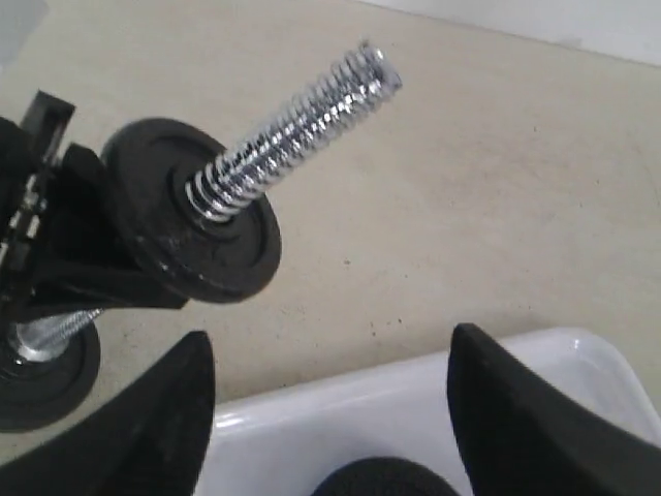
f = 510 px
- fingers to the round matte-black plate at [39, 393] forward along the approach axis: 13.1cm
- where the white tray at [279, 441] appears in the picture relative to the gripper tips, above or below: Below
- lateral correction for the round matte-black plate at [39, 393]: Left
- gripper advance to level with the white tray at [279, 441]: 12.7cm
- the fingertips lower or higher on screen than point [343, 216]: Lower
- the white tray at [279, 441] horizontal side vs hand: Left
